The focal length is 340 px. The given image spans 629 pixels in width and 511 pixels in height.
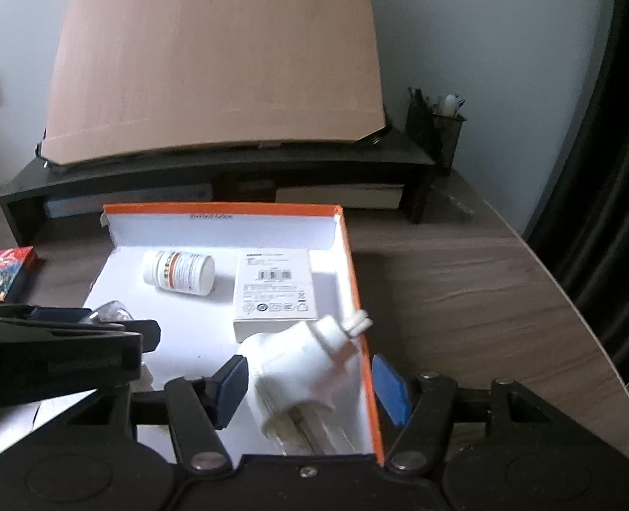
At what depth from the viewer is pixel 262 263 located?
26.1cm

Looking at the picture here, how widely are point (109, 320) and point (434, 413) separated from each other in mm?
165

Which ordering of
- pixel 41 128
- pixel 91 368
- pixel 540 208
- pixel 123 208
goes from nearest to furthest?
pixel 91 368 < pixel 123 208 < pixel 41 128 < pixel 540 208

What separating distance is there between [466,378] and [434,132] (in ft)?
1.160

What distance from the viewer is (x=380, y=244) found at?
0.340 m

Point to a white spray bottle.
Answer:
(306,370)

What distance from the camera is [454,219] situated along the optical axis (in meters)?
0.392

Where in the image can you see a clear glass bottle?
(109, 313)

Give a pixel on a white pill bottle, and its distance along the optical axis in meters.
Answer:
(179, 273), 0.246 meters

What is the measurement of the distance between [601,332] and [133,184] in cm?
85.5

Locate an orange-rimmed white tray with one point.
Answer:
(352, 260)

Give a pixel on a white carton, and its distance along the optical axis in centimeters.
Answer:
[274, 291], 24.0 centimeters

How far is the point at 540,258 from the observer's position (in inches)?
25.90

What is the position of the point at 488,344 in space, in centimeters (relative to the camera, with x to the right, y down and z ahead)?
(14.2, 7.0, 24.8)

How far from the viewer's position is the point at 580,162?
1.664 ft

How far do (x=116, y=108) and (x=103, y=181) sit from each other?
8.5 centimetres

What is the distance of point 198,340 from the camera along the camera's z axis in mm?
230

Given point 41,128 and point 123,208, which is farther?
point 41,128

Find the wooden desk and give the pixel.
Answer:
(467, 306)

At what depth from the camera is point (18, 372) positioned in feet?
0.215

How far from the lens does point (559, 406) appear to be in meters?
0.200

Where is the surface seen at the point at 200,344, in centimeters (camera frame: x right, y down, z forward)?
(-8.0, 6.2, 22.9)

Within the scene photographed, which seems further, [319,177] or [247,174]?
[247,174]
